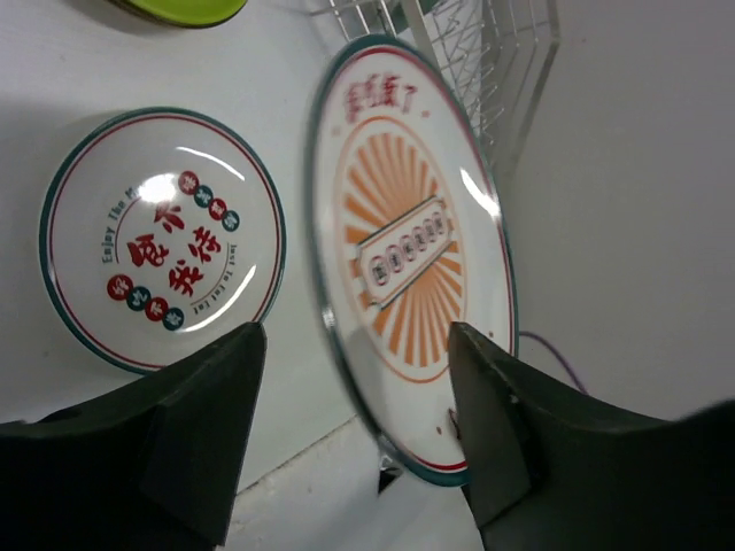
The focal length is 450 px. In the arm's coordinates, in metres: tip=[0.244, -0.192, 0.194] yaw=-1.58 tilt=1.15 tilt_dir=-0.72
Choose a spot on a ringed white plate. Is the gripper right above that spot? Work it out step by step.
Ringed white plate: pixel (162, 235)
Going straight down, the gripper lands at: (87, 289)
Error right in the picture ≈ 0.050 m
Error up in the picture ≈ 0.029 m
Picture right, in the arm's axes = (cos(yaw), sin(yaw)) = (cos(-1.58), sin(-1.58)) = (-0.009, -1.000)
Picture up, in the arm's axes = (-sin(yaw), cos(yaw)) = (1.000, -0.009)
Move = error right × picture right + error up × picture up = 0.050 × (-0.009, -1.000) + 0.029 × (1.000, -0.009) = (0.029, -0.050) m
New position = tip + move = (0.244, -0.192) + (0.029, -0.050) = (0.273, -0.242) m
Distance to move = √(0.029² + (-0.050)²) = 0.058 m
Lined up (within 0.02 m)? 0.058 ≥ 0.02, so no
